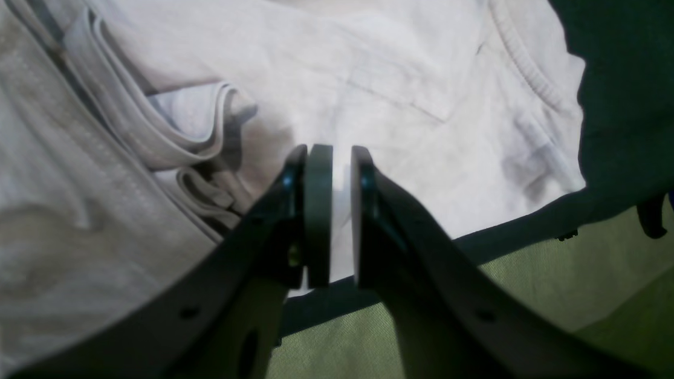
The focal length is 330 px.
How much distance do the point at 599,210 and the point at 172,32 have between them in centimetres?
25.8

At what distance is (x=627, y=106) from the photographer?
0.197 metres

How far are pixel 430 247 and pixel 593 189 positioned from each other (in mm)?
190

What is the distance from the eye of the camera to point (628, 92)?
0.195 metres

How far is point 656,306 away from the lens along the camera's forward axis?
1.263 metres

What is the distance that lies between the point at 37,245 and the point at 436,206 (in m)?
0.198

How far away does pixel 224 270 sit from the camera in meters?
0.067

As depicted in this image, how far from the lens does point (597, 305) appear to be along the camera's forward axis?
1198 mm

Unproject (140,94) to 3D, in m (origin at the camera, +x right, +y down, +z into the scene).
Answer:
(-0.085, -0.041, 0.144)

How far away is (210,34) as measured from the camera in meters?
0.146

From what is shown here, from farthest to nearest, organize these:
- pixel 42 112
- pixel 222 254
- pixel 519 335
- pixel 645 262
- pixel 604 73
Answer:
pixel 645 262, pixel 604 73, pixel 42 112, pixel 222 254, pixel 519 335

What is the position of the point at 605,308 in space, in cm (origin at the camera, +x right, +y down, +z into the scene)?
(99.6, 44.2, 121.0)

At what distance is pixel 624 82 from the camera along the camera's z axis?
0.635ft

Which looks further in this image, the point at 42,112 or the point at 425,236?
the point at 42,112

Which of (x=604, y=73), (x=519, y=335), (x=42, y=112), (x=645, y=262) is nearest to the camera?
(x=519, y=335)

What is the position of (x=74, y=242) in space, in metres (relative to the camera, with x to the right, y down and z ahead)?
(-0.125, 0.025, 0.156)

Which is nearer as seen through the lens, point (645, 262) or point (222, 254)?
point (222, 254)

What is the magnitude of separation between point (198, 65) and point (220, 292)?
0.121 metres

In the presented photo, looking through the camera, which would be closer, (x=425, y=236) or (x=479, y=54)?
(x=425, y=236)

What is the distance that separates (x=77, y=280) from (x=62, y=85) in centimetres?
9.2

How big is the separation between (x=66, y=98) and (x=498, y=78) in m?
0.203

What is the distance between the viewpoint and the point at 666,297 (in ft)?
4.152

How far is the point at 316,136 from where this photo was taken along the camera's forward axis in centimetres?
16.4
